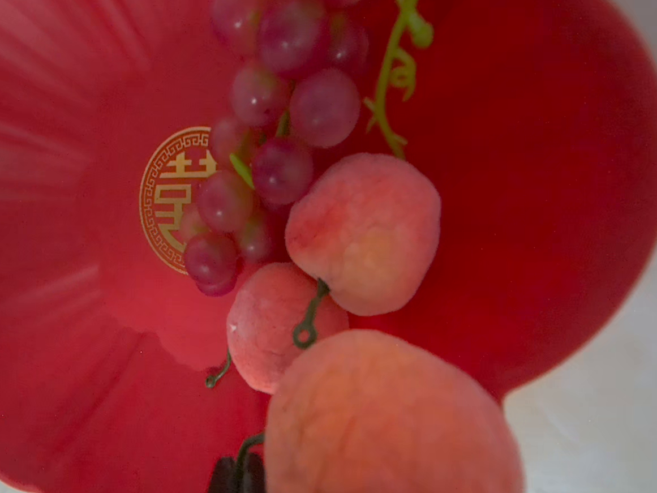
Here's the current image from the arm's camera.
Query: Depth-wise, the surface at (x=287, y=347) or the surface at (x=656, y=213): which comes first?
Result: surface at (x=656, y=213)
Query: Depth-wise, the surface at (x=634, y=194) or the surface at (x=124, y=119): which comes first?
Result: surface at (x=634, y=194)
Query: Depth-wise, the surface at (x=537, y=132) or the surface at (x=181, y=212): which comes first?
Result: surface at (x=537, y=132)
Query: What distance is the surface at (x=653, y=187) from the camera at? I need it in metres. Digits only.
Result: 0.085
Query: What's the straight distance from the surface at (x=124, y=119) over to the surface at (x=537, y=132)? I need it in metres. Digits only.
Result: 0.155
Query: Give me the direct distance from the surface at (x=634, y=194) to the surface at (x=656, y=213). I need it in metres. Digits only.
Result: 0.004
